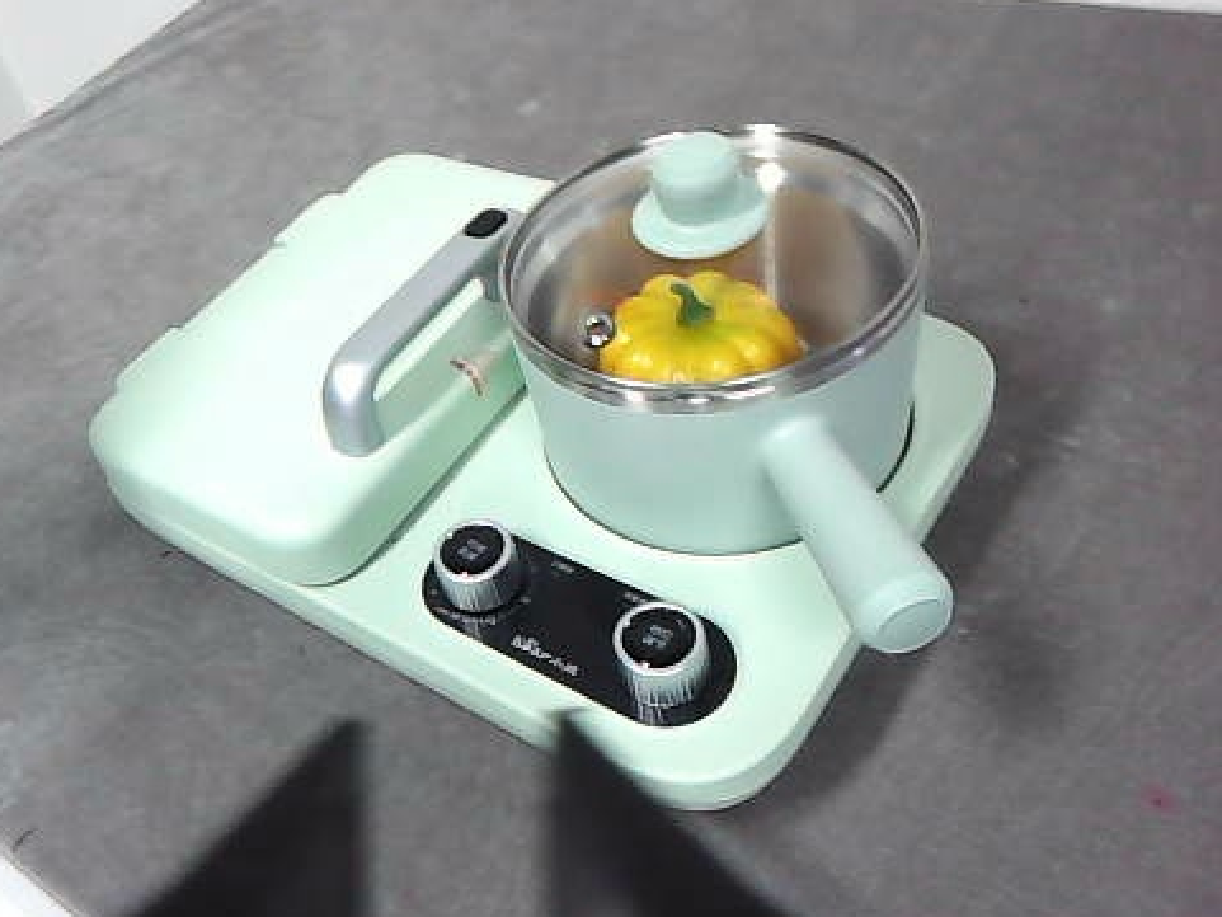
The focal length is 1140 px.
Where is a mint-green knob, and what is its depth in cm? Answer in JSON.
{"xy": [702, 209], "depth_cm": 41.3}
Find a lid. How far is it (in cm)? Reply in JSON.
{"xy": [793, 214], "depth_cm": 45.6}
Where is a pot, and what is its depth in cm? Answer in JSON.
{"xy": [771, 458], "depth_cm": 40.0}
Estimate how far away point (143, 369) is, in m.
0.573
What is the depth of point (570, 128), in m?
0.789
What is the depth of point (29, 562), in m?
0.622
